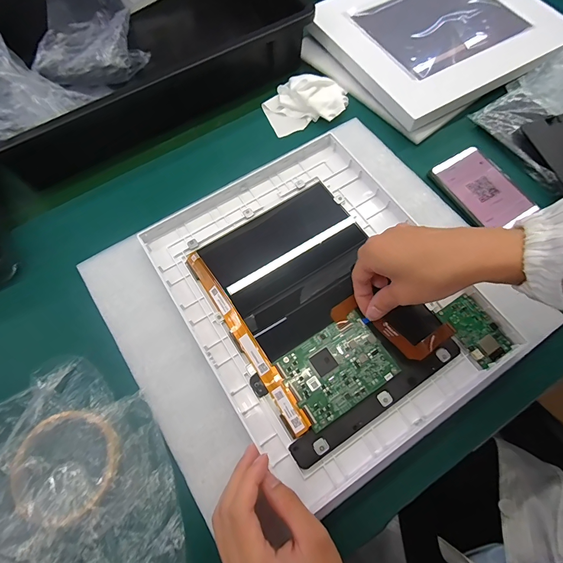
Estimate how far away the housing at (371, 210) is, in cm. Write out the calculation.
Edge pixels: (169, 446), (458, 214)
Real size ≈ 37.2 cm
Size in the image = √((458 - 169)² + (446 - 214)²) = 371 px
Focal length ≈ 340 px
Depth = focal length · real size / size in the image = 340 · 37.2 / 371 = 34.1 cm
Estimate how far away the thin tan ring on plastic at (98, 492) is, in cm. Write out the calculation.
Edge pixels: (63, 411), (63, 528)
Real size ≈ 9.6 cm
Size in the image = 528 - 411 = 117 px
Depth = focal length · real size / size in the image = 340 · 9.6 / 117 = 27.9 cm
